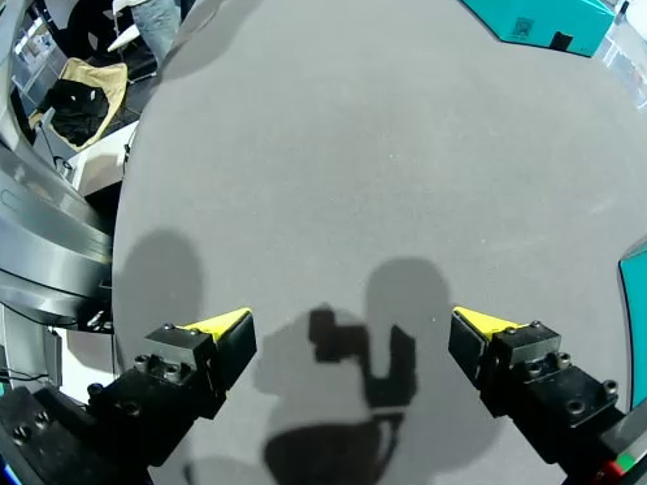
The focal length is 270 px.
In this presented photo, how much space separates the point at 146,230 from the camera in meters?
0.279

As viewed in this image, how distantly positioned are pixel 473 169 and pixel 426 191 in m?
0.061

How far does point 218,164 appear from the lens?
288mm

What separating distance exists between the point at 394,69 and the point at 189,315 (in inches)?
14.81

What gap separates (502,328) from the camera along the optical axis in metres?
0.081

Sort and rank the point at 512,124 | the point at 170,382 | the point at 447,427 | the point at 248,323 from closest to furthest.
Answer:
the point at 170,382 < the point at 248,323 < the point at 447,427 < the point at 512,124

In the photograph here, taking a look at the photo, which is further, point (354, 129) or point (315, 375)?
point (354, 129)

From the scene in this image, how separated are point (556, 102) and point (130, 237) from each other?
61.4 cm

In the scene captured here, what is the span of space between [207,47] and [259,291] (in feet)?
1.425

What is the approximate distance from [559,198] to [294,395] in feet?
1.121

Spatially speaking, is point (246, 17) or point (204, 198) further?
point (246, 17)

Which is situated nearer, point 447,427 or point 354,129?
point 447,427

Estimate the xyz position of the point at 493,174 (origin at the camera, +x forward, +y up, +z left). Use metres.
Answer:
(0.243, 0.068, -0.177)

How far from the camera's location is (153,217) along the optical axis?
282 mm

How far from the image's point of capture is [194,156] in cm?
29.8

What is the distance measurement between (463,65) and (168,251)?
44.5 cm

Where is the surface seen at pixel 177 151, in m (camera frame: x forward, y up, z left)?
(0.304, 0.110, 0.190)

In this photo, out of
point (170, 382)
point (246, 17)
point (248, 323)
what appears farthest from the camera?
point (246, 17)

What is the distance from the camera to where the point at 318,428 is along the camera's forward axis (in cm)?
20.3

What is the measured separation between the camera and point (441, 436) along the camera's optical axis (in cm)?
18.4

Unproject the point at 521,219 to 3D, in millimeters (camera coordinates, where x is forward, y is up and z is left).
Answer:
(226, 19, -199)

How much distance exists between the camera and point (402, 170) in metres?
0.258

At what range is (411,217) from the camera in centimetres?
24.4
